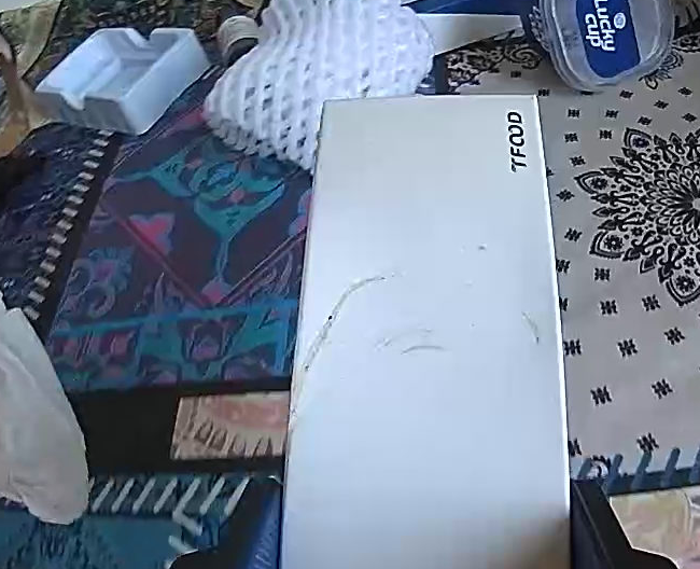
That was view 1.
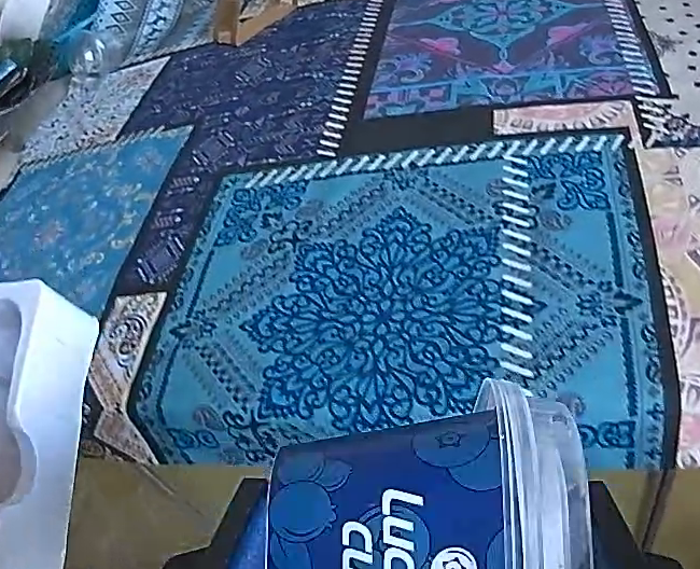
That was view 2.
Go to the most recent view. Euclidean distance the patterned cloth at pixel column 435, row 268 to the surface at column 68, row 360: 7.3 inches
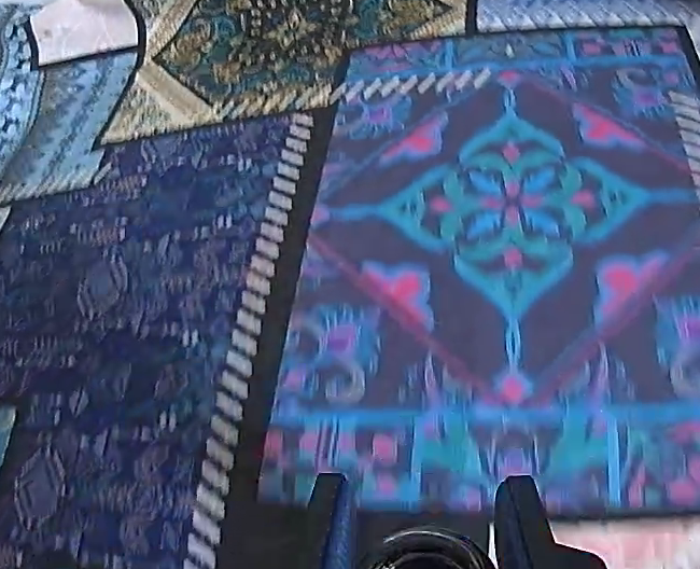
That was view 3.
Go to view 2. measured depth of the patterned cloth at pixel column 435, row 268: 12.3 inches
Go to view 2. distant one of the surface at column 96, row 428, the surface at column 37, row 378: the surface at column 96, row 428
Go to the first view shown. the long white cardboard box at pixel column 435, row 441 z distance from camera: 4.5 inches
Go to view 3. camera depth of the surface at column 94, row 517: 9.5 inches
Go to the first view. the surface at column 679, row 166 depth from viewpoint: 10.2 inches
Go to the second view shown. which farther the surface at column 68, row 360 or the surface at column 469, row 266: the surface at column 469, row 266
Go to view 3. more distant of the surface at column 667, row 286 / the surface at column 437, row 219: the surface at column 437, row 219
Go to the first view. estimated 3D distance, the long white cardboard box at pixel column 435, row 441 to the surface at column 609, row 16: 9.5 inches
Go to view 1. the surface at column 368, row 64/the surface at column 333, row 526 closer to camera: the surface at column 333, row 526
